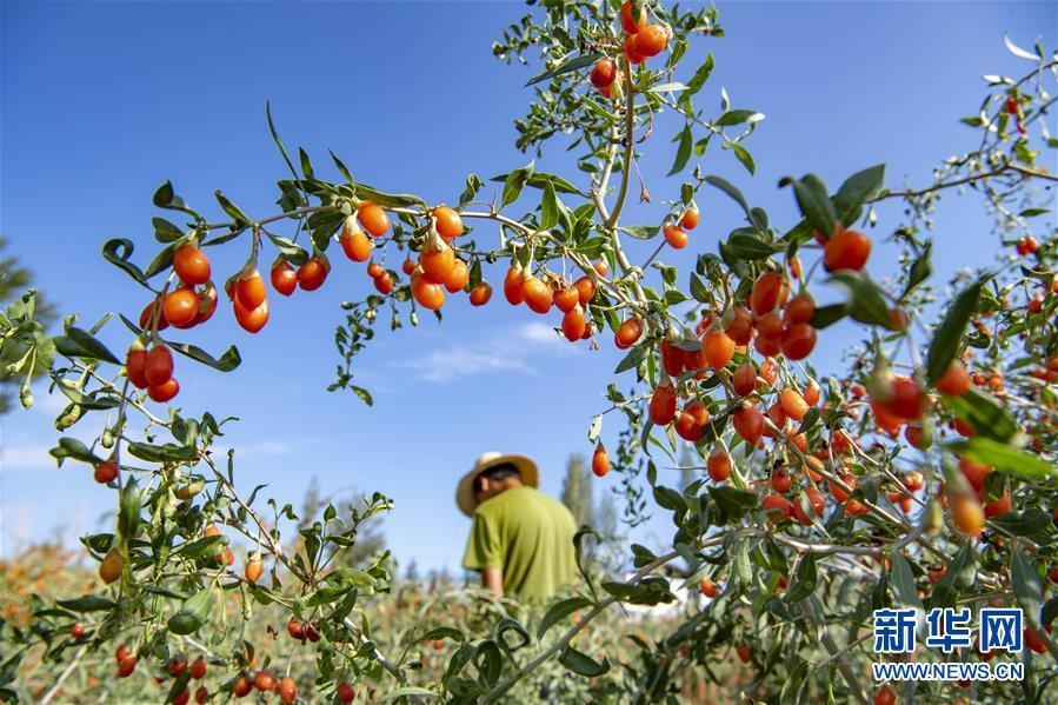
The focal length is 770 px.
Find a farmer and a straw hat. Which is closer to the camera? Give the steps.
Farmer: at (516, 530), depth ≈ 289.0 cm
Straw hat: at (484, 465), depth ≈ 345.3 cm
Depths: 289.0 < 345.3
Answer: farmer
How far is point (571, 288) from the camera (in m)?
1.155
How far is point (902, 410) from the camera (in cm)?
90.2
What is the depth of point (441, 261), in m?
1.080
